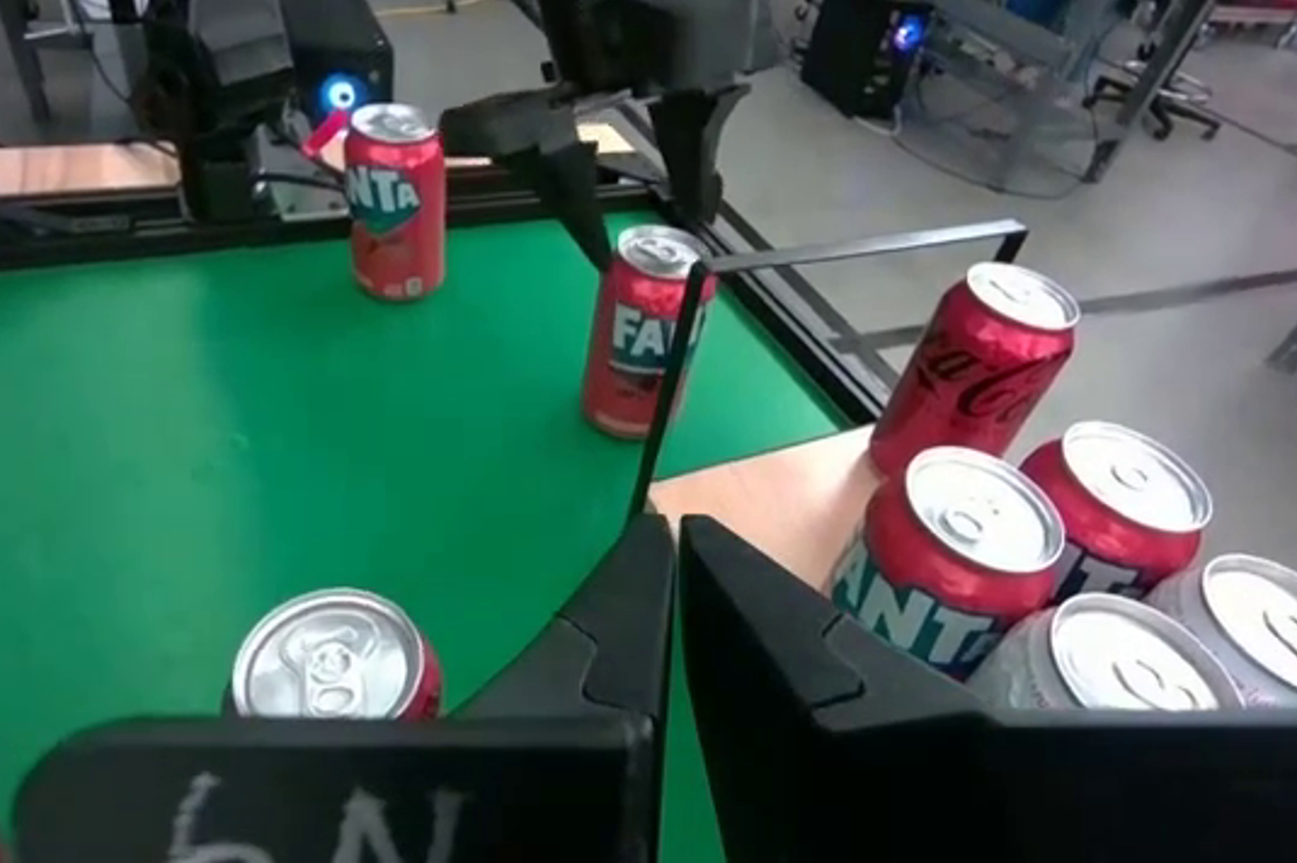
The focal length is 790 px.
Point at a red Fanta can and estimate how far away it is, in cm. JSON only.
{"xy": [393, 156], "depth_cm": 49.4}
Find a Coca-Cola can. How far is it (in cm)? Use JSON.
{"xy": [997, 340], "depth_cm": 36.4}
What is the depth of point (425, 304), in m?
0.573
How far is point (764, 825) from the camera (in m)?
0.068
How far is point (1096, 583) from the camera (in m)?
0.284
